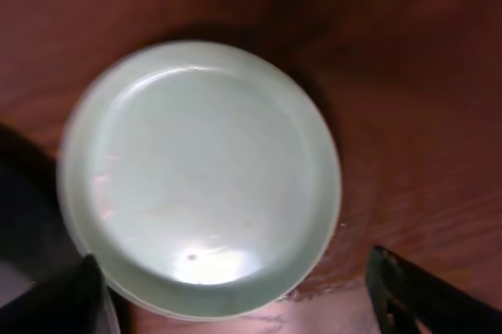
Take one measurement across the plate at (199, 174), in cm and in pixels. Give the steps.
Physical size ~ 19.1 cm
Opposite edges: (106, 72), (292, 289)
Size in pixels = sqrt((292 - 106)**2 + (289 - 72)**2) = 286 px
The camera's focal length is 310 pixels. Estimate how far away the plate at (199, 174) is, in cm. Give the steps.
Distance = focal length * physical size / size in pixels = 310 * 19.1 / 286 = 20.7 cm
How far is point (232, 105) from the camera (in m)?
0.211
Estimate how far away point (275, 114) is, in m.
0.206
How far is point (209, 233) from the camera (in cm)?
22.8
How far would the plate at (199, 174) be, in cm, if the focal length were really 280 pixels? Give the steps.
Distance = focal length * physical size / size in pixels = 280 * 19.1 / 286 = 18.7 cm
